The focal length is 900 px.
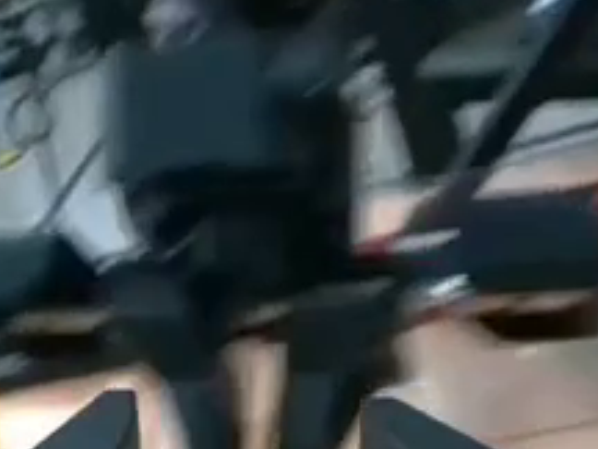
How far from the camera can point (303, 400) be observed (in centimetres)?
23.3

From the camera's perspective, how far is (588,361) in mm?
513

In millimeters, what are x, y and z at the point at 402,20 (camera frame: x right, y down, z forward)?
(94, -192, 886)

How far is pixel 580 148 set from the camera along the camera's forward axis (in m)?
0.667

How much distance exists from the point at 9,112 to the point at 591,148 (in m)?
4.300

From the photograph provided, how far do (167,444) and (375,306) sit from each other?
0.366 meters

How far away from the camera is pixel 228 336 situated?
0.842ft

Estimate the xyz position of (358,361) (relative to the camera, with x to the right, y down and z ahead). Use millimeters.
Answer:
(14, 36, 235)

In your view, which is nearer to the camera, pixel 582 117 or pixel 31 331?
pixel 31 331

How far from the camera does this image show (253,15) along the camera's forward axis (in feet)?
0.846

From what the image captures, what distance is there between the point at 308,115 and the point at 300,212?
4.0cm

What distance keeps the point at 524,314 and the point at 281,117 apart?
0.309 feet

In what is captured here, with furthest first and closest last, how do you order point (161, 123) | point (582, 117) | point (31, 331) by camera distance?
point (582, 117)
point (31, 331)
point (161, 123)

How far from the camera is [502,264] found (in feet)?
0.756

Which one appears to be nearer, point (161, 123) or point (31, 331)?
point (161, 123)

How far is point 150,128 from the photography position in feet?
0.688

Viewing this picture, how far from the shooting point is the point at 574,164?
25.68 inches

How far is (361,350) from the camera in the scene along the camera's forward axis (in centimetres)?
23.2

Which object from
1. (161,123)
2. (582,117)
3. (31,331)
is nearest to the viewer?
(161,123)

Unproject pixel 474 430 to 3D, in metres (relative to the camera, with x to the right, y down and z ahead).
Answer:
(0.090, 0.109, 0.485)

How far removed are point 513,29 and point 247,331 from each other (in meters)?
0.668

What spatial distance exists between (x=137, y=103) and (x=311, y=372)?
3.21 inches
